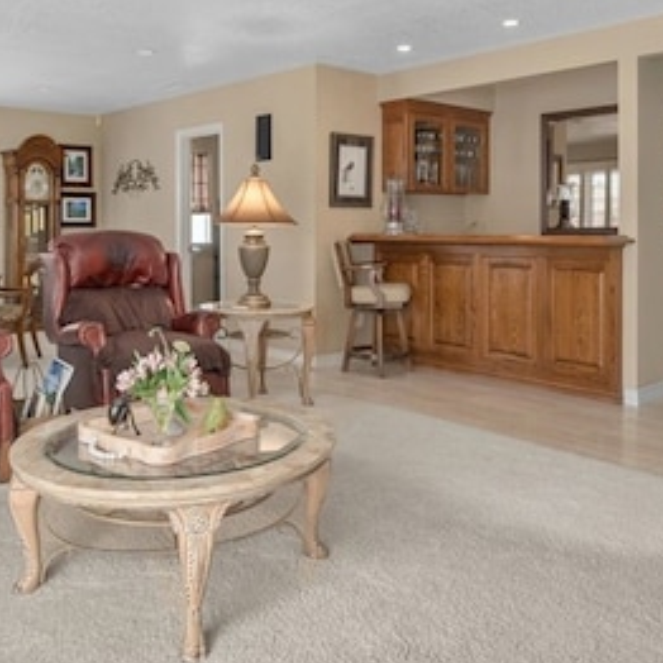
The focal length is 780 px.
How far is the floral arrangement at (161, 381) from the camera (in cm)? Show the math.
Endpoints: (185, 340), (130, 410)
Actual size ≈ 27.7 cm
Apparent size = sqrt((185 - 130)^2 + (410 - 340)^2) = 89 px
Depth = focal length * actual size / apparent size = 780 * 27.7 / 89 = 242.8 cm
